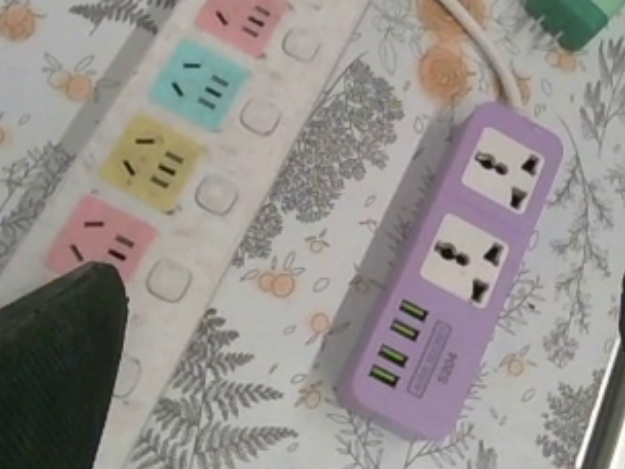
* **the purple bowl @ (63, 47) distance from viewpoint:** purple bowl not visible
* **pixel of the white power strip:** (216, 77)
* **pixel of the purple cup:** not in view
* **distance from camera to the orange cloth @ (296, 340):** no orange cloth in this image
